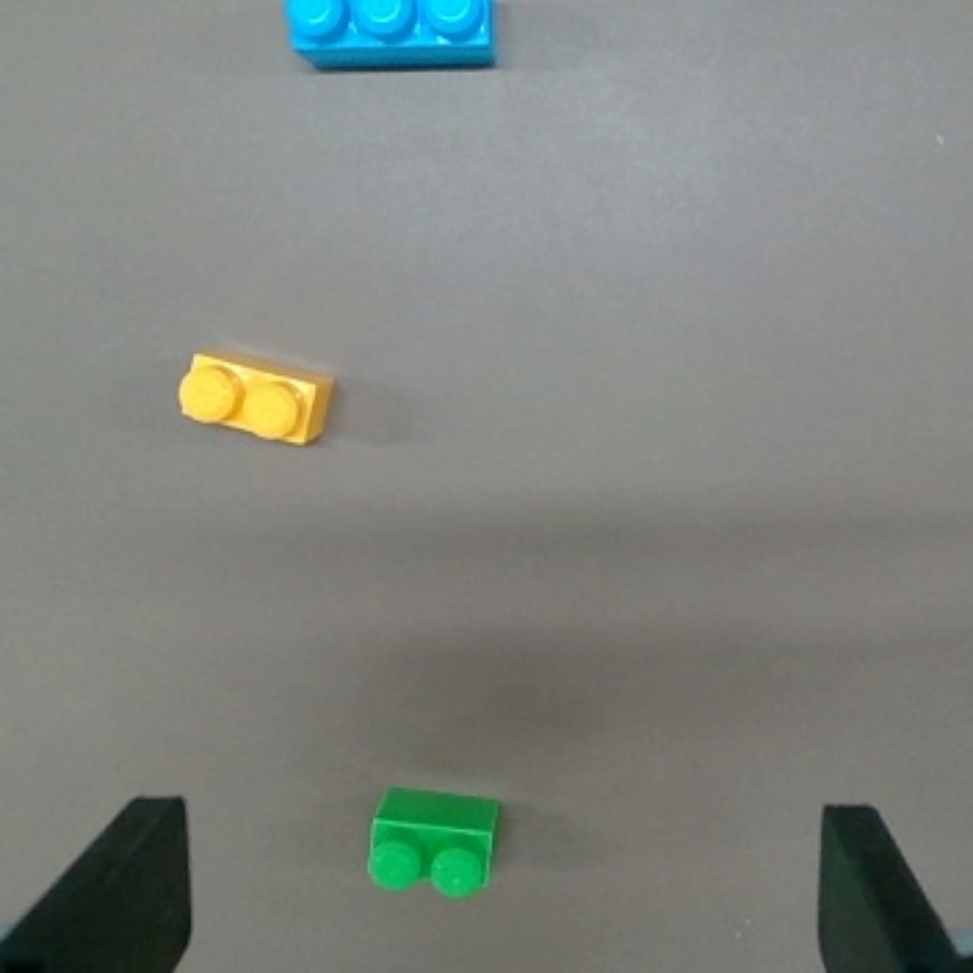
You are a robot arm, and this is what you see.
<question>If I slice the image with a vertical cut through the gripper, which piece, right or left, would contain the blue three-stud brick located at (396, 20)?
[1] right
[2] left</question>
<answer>2</answer>
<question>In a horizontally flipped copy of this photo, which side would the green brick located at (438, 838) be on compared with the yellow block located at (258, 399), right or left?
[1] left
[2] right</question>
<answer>1</answer>
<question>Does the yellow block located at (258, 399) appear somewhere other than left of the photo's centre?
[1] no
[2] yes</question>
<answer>1</answer>
